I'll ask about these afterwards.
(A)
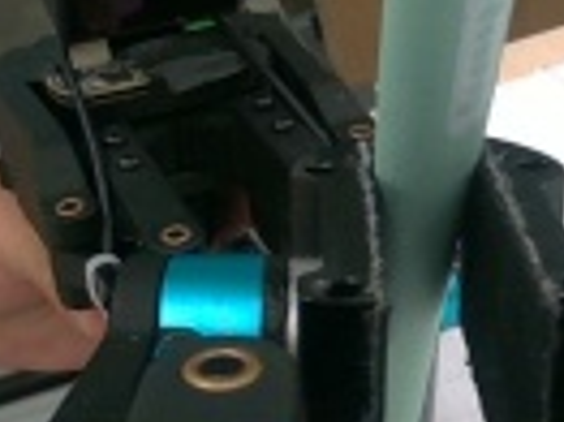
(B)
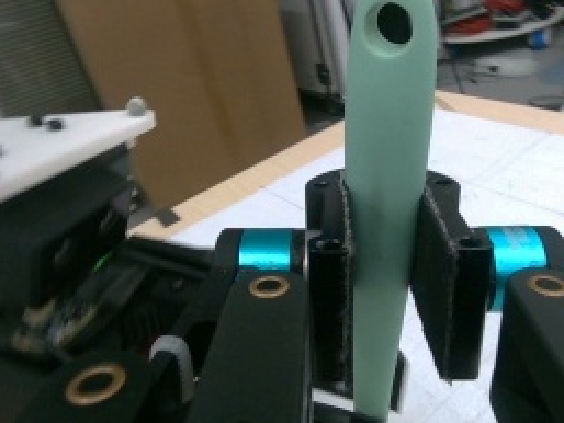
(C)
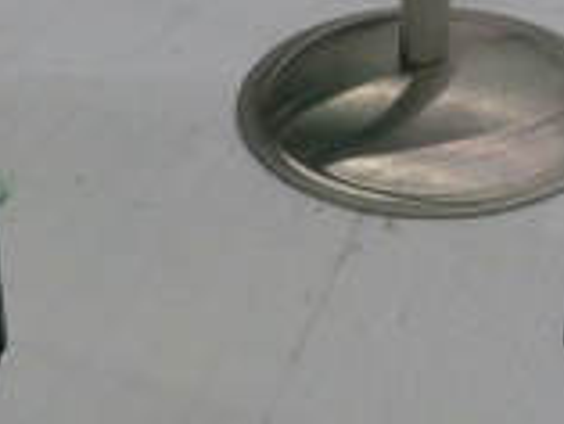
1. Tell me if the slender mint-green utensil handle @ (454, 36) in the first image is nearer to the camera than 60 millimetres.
no
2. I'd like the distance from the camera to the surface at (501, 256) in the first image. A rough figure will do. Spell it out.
eighty-nine millimetres
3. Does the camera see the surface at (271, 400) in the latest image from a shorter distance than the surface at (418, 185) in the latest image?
yes
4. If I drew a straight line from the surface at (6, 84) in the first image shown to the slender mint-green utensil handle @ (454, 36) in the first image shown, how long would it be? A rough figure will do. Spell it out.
one hundred forty-five millimetres
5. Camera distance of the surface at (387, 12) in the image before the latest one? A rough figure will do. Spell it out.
eighty-two millimetres
